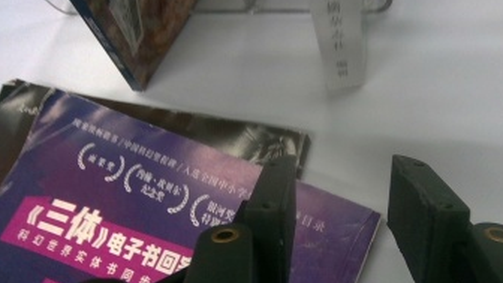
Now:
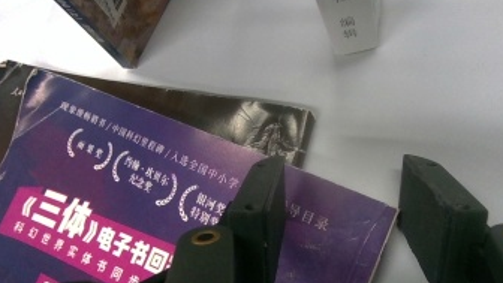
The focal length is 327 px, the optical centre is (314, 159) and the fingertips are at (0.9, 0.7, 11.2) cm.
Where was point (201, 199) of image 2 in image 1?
[211, 207]
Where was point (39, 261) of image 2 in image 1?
[44, 266]
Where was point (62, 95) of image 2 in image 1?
[76, 112]
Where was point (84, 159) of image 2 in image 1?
[95, 171]
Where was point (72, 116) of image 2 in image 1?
[84, 131]
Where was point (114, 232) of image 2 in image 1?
[125, 238]
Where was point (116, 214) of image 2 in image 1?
[127, 221]
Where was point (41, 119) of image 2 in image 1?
[52, 133]
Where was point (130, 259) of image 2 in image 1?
[142, 262]
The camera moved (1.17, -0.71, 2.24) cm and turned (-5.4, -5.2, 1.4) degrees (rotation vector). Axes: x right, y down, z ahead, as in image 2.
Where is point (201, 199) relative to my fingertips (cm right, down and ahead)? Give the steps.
In image 1: (211, 207)
Lens distortion: small
With the camera's turn undone = (211, 207) rotated by (5.4, 5.2, -1.4) degrees = (244, 177)
Shift in x = 244 - 201 = 43 px
Pixels from centre = 244 - 314 = -70 px
Depth = (focal length * move right - pixels from centre * move ahead) / shift = (327 * 1.17 - (-70) * 2.24) / 43 = (382.59 - (-156.8)) / 43 = 539.39 / 43 = 12.5 cm
Right of the camera = (x - centre x) * depth / focal length = (201 - 314) * 12.5 / 327 = -4.3 cm
Down from the camera = (y - centre y) * depth / focal length = (199 - 159) * 12.5 / 327 = 1.5 cm
From the fingertips = (right, down, depth) - fingertips = (-4.3, 1.5, 12.5) - (0.9, 0.7, 11.2) = (-5.2, 0.8, 1.3) cm
Would the fingertips close on that exact spot? no
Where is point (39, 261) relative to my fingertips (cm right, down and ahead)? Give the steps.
In image 1: (44, 266)
Lens distortion: small
With the camera's turn undone = (44, 266) rotated by (5.4, 5.2, -1.4) degrees = (98, 233)
Shift in x = 98 - 39 = 59 px
Pixels from centre = 98 - 314 = -216 px
Depth = (focal length * move right - pixels from centre * move ahead) / shift = (327 * 1.17 - (-216) * 2.24) / 59 = (382.59 - (-483.84)) / 59 = 866.43 / 59 = 14.7 cm
Right of the camera = (x - centre x) * depth / focal length = (39 - 314) * 14.7 / 327 = -12.4 cm
Down from the camera = (y - centre y) * depth / focal length = (261 - 159) * 14.7 / 327 = 4.6 cm
From the fingertips = (right, down, depth) - fingertips = (-12.4, 4.6, 14.7) - (0.9, 0.7, 11.2) = (-13.3, 3.9, 3.5) cm
Would the fingertips close on that exact spot? no
